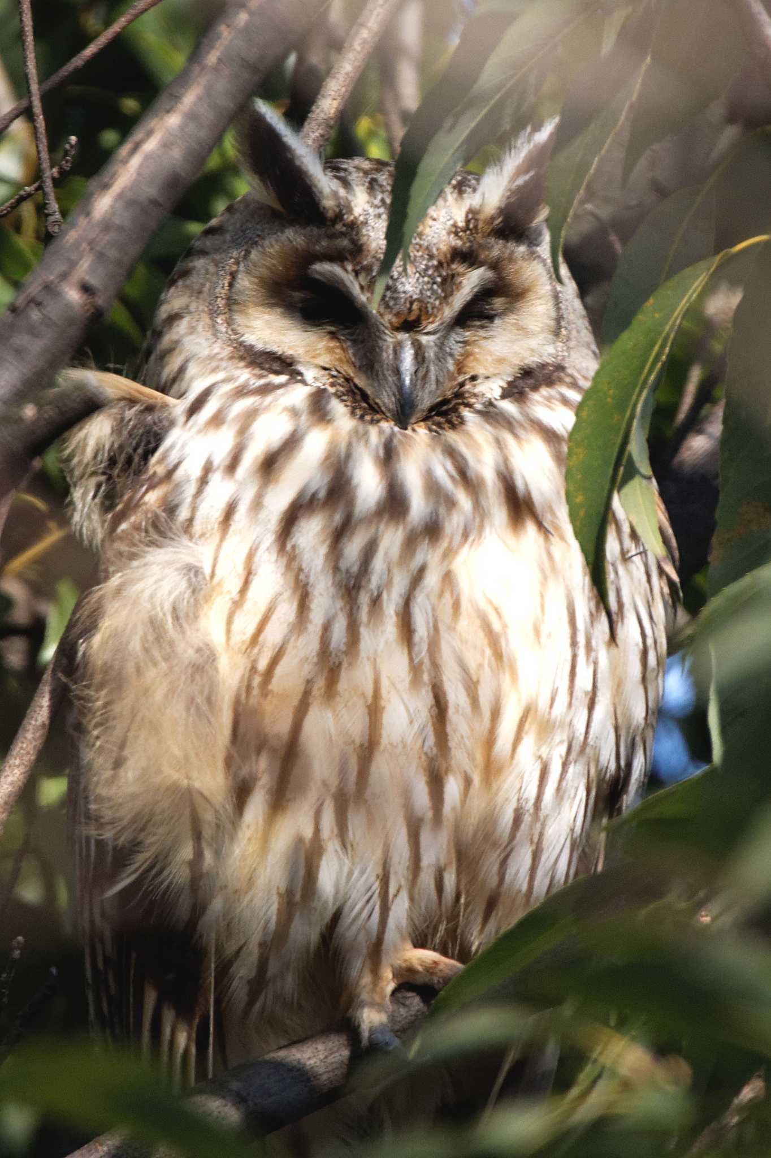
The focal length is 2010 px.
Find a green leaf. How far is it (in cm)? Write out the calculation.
Position in the image: (620, 409)
Edge pixels: (600, 596), (735, 246)
Span in the image = √((735 − 600)² + (596 − 246)²) = 375 px
Physical span ≈ 10.5 cm
Depth = focal length × physical span ÷ span in the image = 2010 × 10.5 ÷ 375 = 56.3 cm
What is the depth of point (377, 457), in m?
0.67
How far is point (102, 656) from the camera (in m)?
0.65
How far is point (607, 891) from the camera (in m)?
0.47
